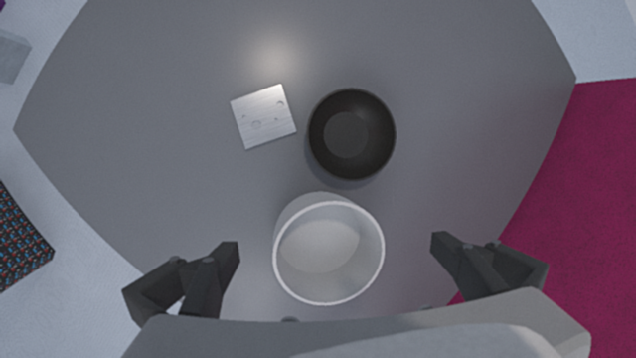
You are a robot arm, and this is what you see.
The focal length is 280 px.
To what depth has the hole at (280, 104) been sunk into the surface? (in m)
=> 0.005 m
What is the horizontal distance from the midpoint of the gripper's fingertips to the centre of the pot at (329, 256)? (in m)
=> 0.097 m
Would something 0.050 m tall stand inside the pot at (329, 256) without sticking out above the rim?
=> yes
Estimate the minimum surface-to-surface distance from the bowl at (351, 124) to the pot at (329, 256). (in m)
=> 0.021 m
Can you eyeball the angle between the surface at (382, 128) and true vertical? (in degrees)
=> 36 deg
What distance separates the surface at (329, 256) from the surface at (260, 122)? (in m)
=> 0.222 m
